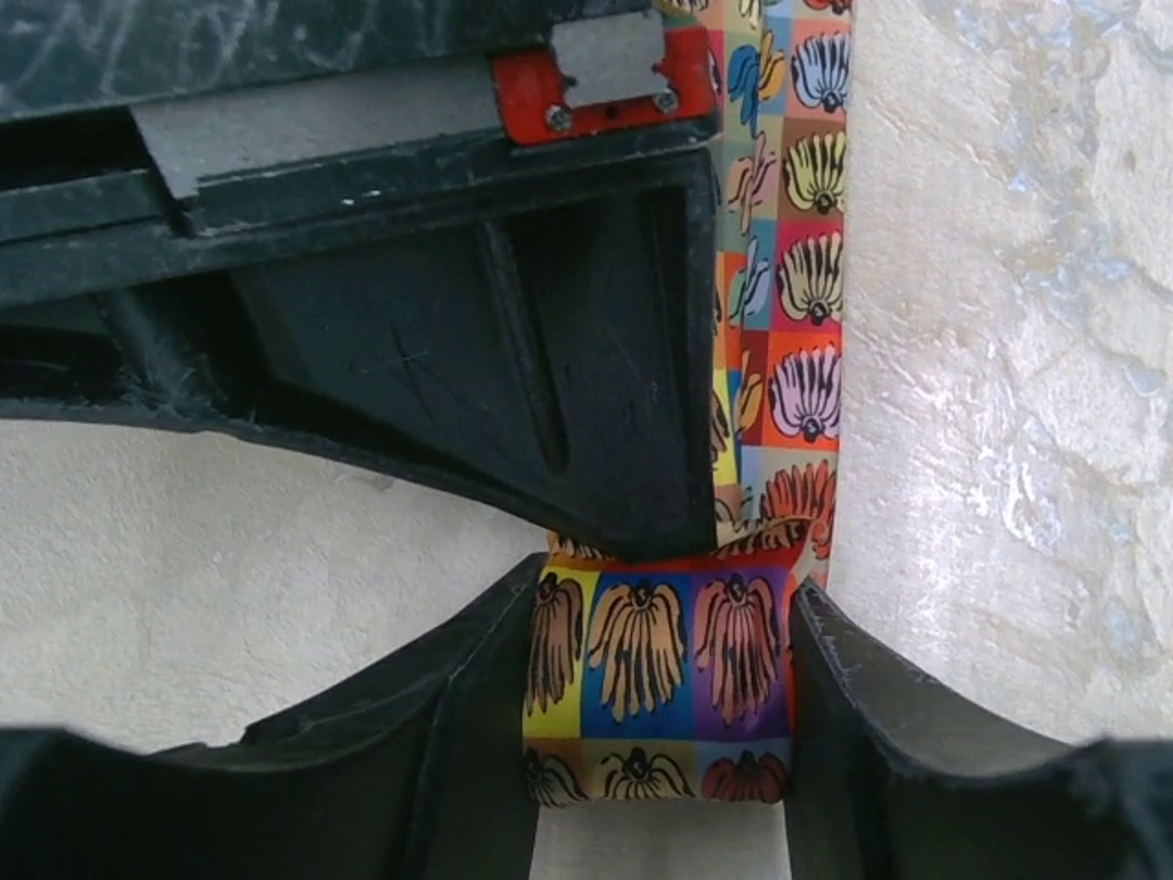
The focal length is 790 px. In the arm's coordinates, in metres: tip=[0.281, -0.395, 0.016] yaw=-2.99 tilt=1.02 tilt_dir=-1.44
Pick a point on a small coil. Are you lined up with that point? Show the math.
Small coil: at (660, 679)
Spot straight below the gripper: (665, 573)
Gap right in the image ≈ 0.000 m
Gap up in the image ≈ -0.015 m
Image right, in the arm's axes = (cos(yaw), sin(yaw)) = (cos(-2.99), sin(-2.99)) = (-0.989, -0.151)
Image up, in the arm's axes = (-sin(yaw), cos(yaw)) = (0.151, -0.989)
Move = gap right · image right + gap up · image up = 0.000 · (-0.989, -0.151) + (-0.015) · (0.151, -0.989) = (-0.002, 0.015) m
Target = tip + move = (0.281, -0.395) + (-0.002, 0.015) = (0.279, -0.380) m
Length of the move = √((-0.002)² + 0.015²) = 0.015 m
Lined up (within 0.02 m)? 0.015 < 0.02, so yes
